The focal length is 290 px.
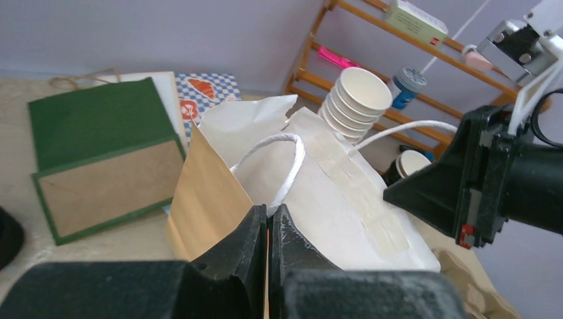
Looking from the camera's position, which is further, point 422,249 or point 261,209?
point 422,249

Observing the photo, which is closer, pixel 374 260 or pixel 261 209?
pixel 261 209

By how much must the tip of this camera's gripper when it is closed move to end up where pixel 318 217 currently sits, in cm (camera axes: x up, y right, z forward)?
(-2.8, 3.9, 12.8)

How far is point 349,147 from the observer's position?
0.30 m

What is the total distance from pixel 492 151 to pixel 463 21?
713 millimetres

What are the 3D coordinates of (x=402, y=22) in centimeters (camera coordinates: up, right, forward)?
(25.2, 21.2, 51.3)

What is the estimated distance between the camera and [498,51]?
0.583ft

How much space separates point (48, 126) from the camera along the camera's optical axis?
468 millimetres

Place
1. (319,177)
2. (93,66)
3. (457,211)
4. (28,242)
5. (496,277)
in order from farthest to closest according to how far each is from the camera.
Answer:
(496,277)
(93,66)
(28,242)
(319,177)
(457,211)

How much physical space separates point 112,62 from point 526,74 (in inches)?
26.06

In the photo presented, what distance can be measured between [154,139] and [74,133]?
127 mm

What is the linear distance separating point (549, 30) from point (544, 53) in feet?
0.04

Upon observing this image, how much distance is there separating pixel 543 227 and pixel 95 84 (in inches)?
26.84

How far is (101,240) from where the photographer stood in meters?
0.42

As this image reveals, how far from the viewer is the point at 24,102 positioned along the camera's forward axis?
49.3 cm

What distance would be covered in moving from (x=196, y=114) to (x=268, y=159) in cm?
35.8

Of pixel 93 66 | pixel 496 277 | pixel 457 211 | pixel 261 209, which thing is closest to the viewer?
pixel 261 209

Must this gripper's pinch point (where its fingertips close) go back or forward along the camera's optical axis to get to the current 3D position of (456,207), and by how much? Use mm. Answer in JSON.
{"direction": "forward", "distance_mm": 64}

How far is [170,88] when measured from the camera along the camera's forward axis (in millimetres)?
582

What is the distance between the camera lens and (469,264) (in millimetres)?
672

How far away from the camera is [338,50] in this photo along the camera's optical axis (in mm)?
670

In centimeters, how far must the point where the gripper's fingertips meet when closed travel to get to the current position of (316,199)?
14.1

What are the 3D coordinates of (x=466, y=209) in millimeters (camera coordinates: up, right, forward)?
(-35, 132, 207)

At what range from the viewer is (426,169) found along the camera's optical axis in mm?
241

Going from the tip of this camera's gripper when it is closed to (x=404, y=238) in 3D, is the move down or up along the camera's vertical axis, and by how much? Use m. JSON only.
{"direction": "down", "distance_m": 0.047}

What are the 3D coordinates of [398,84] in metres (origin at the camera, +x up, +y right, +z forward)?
(0.161, 0.234, 0.591)
